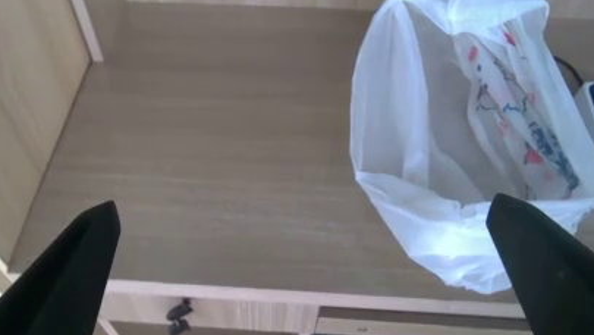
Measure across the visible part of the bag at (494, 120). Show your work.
Real size ≈ 20.9 cm
Endpoints: (354, 170), (571, 94)
Apparent size = √((571 - 354)² + (170 - 94)²) = 230 px
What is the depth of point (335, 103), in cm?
59.5
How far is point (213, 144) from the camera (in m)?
0.558
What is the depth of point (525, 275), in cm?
11.1
